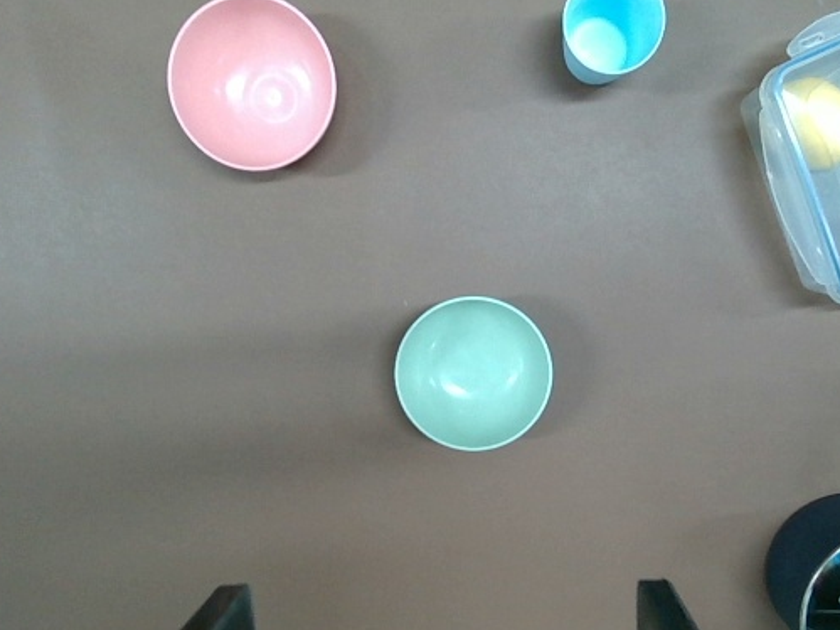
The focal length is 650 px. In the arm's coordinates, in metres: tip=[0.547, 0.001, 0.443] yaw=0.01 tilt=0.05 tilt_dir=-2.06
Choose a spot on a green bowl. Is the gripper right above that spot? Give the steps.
Green bowl: at (473, 357)
Going straight down, the gripper lands at: (485, 341)
Offset right in the image ≈ -0.011 m
Offset up in the image ≈ -0.015 m
Image right, in the arm's axes = (cos(yaw), sin(yaw)) = (cos(0.01), sin(0.01)) = (1.000, 0.010)
Image up, in the arm's axes = (-sin(yaw), cos(yaw)) = (-0.010, 1.000)
Move = offset right * image right + offset up * image up = -0.011 * (1.000, 0.010) + (-0.015) * (-0.010, 1.000) = (-0.011, -0.015) m
Target = tip + move = (0.547, 0.001) + (-0.011, -0.015) = (0.536, -0.014) m
Length of the move = sqrt((-0.011)^2 + (-0.015)^2) = 0.019 m
Lined up (within 0.02 m)? 0.019 < 0.02, so yes
